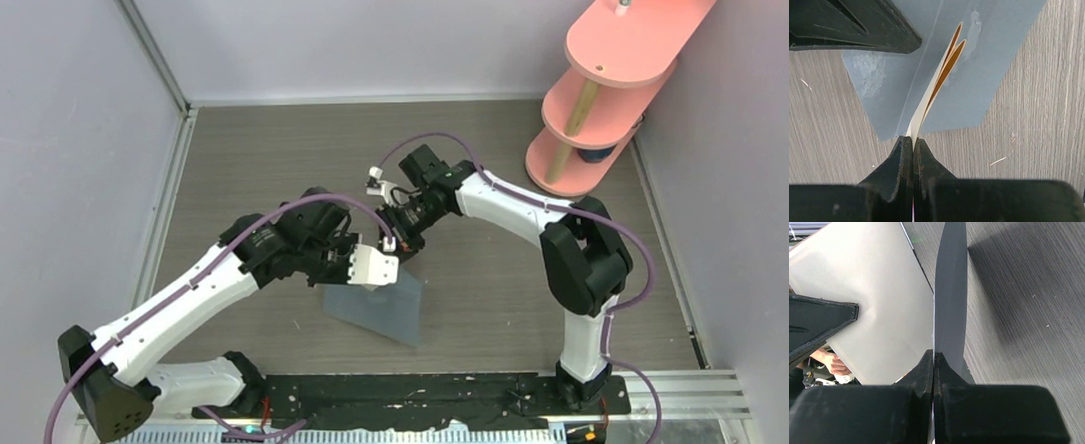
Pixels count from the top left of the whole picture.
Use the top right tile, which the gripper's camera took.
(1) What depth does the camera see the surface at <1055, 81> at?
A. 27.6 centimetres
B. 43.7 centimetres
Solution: A
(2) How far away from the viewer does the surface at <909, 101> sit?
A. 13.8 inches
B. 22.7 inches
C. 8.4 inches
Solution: C
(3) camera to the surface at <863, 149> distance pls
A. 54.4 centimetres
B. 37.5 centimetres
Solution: B
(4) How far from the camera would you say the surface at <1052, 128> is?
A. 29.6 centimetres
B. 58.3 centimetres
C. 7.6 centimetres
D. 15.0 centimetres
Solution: A
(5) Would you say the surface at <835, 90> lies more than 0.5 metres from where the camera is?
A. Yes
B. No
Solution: B
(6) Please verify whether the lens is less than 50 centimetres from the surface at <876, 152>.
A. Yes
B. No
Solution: A
